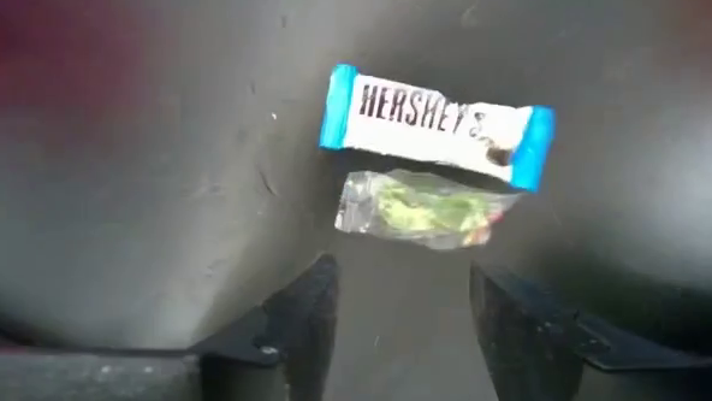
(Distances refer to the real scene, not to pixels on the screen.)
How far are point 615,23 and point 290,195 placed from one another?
0.15 m

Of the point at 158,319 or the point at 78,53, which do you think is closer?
the point at 78,53

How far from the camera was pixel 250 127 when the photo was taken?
16.8cm

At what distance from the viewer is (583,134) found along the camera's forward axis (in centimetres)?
17.0

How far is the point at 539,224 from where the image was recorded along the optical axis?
180mm

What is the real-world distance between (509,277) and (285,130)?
115 mm

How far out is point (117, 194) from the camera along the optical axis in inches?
6.89

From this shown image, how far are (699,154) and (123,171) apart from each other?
25.8cm

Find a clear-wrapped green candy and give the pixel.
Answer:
(420, 208)

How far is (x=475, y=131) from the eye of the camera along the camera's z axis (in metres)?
0.16

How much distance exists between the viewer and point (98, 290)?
0.19 meters

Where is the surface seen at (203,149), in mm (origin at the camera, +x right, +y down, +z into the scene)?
(-67, -22, 171)

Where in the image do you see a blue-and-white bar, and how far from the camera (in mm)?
[435, 125], 160 mm

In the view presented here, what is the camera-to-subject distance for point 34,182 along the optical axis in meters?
0.17

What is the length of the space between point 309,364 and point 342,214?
0.11 meters

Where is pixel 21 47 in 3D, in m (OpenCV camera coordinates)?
(-0.137, -0.063, 0.160)

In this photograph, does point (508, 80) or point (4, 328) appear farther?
point (4, 328)

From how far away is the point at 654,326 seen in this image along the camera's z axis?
19.4cm
